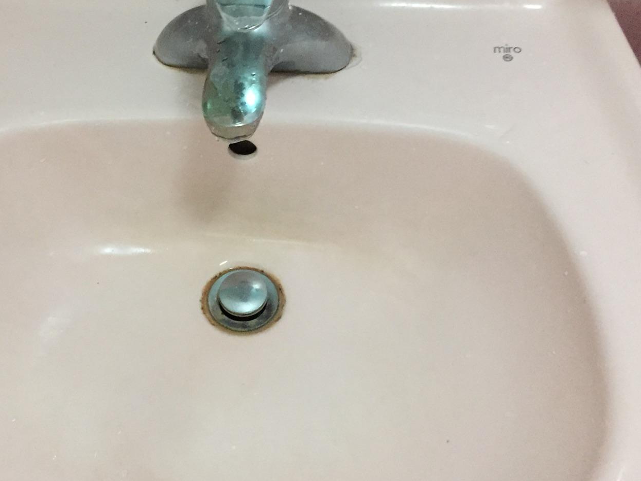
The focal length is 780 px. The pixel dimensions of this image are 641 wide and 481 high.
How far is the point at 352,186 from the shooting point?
54 cm

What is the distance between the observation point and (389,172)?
0.52 meters

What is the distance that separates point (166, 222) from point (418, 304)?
0.19m

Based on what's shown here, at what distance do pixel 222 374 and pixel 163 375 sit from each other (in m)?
0.04

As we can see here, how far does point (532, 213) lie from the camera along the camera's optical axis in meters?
0.48

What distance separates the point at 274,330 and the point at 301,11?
21cm

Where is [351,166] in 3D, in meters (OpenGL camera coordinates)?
(0.02, 0.05, -0.52)

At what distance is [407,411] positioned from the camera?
19.4 inches

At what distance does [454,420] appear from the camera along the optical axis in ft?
1.56

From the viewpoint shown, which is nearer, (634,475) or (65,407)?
(634,475)

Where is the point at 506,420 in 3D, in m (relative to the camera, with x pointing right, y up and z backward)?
(0.10, -0.10, -0.46)

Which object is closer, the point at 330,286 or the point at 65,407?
the point at 65,407

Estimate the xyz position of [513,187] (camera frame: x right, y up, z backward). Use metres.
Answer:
(0.12, 0.03, -0.49)

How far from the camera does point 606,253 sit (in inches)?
17.2

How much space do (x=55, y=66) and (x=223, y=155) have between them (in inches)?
5.1

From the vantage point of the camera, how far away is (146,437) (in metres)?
0.48

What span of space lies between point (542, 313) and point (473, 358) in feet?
0.18

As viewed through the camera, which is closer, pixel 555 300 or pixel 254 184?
pixel 555 300

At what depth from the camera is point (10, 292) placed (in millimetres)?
507

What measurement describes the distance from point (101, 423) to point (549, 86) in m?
0.36

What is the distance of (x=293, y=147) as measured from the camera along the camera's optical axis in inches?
20.3

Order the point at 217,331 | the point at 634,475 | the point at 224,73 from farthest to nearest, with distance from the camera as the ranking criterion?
the point at 217,331, the point at 224,73, the point at 634,475

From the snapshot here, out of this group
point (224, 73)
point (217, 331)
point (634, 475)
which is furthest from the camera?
point (217, 331)
